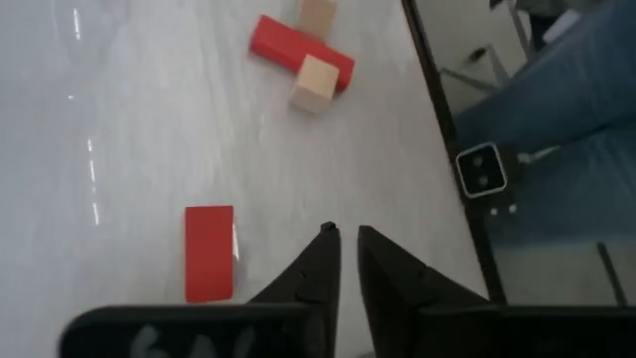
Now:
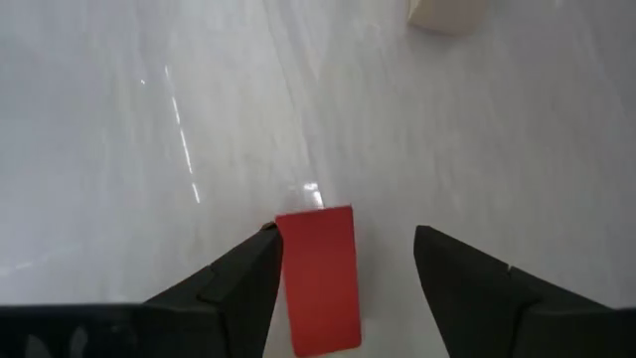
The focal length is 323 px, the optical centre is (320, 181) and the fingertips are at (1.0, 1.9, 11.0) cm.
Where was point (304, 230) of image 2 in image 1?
[202, 218]
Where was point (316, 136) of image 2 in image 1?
[220, 169]
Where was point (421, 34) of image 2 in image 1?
[296, 110]
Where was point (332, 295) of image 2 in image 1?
[215, 260]
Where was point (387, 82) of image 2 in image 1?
[270, 138]
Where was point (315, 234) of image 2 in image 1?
[209, 223]
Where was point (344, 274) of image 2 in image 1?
[224, 250]
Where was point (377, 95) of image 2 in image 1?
[262, 146]
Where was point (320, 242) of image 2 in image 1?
[212, 228]
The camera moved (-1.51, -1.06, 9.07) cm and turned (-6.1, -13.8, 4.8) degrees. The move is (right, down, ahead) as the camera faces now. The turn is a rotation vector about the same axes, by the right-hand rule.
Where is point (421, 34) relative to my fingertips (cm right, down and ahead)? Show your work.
In image 1: (296, 110)
Lens distortion: small
Corrected for the turn = (296, 110) rotated by (6.1, 13.8, -4.8) degrees = (367, 71)
Shift in x = 367 − 421 = -54 px
Pixels from centre = 367 − 320 = 47 px
Depth = (focal length × move right − pixels from centre × move ahead) / shift = (323 × (-1.51) − 47 × 9.07) / (-54) = (-487.73 − 426.29) / (-54) = -914.02 / (-54) = 16.9 cm
Right of the camera = (x − centre x) × depth / focal length = (421 − 320) × 16.9 / 323 = 5.3 cm
Down from the camera = (y − centre y) × depth / focal length = (34 − 181) × 16.9 / 323 = -7.7 cm
From the fingertips = (right, down, depth) − fingertips = (5.3, -7.7, 16.9) − (1.0, 1.9, 11.0) = (4.3, -9.6, 5.9) cm
Would closing now pinch that exact spot? no
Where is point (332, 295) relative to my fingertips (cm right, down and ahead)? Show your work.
In image 1: (215, 260)
Lens distortion: small
Corrected for the turn = (215, 260) rotated by (6.1, 13.8, -4.8) degrees = (302, 226)
Shift in y = 226 − 295 = -69 px
Pixels from centre = 226 − 181 = 45 px
Depth = (focal length × move down − pixels from centre × move ahead) / shift = (323 × (-1.06) − 45 × 9.07) / (-69) = (-342.38 − 408.15) / (-69) = -750.53 / (-69) = 10.9 cm
Right of the camera = (x − centre x) × depth / focal length = (332 − 320) × 10.9 / 323 = 0.4 cm
Down from the camera = (y − centre y) × depth / focal length = (295 − 181) × 10.9 / 323 = 3.8 cm
From the fingertips = (right, down, depth) − fingertips = (0.4, 3.8, 10.9) − (1.0, 1.9, 11.0) = (-0.6, 1.9, -0.1) cm
Would closing now pinch that exact spot? no
